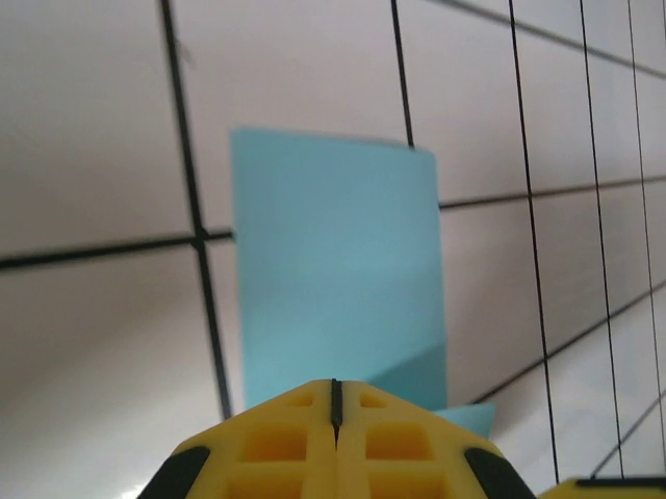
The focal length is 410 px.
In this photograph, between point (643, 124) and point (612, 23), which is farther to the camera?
point (643, 124)

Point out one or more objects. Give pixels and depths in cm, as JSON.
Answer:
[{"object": "paper", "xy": [333, 281], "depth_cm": 15.5}]

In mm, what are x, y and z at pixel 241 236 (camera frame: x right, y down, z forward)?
(-29, -5, 133)

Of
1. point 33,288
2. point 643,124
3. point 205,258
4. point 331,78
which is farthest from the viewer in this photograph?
point 643,124

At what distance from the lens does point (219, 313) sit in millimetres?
128

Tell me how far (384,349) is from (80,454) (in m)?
0.109

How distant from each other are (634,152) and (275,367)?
1.219 feet

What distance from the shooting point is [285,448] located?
73mm

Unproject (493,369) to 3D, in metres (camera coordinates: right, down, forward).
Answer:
(0.086, 0.062, 0.217)

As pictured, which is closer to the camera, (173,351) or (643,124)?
(173,351)

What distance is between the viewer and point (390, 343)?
0.172 metres

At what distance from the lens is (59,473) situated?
4.04 inches

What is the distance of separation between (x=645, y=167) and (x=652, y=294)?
115mm

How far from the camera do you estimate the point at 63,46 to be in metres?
0.105

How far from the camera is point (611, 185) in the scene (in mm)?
319

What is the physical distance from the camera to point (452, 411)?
19.4 centimetres

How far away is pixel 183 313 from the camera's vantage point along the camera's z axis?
0.399ft

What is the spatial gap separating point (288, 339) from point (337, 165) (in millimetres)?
67
